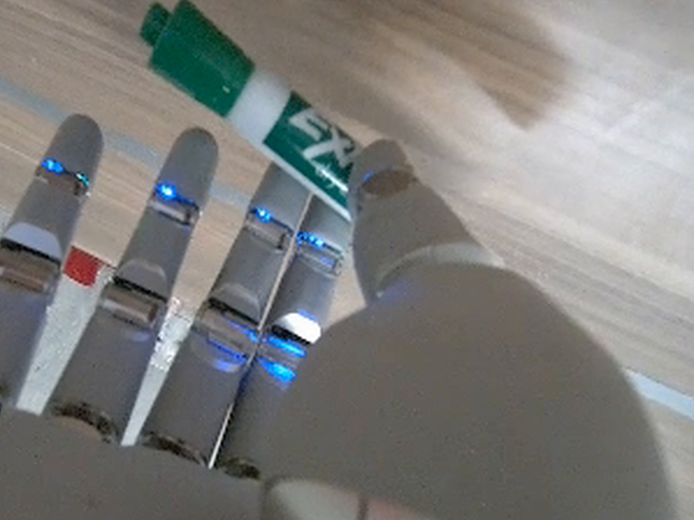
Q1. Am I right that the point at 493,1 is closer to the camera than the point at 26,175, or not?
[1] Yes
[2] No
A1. 1

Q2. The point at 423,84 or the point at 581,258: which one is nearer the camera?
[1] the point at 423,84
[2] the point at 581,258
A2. 1

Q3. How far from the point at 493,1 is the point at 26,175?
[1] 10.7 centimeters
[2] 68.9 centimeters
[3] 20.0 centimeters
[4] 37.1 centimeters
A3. 4

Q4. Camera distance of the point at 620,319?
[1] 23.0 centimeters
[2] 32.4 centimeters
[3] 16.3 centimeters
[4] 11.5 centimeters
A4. 1

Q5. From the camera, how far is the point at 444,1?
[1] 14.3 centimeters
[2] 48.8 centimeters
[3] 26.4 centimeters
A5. 1

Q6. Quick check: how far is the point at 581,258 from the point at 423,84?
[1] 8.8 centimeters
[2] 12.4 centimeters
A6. 1

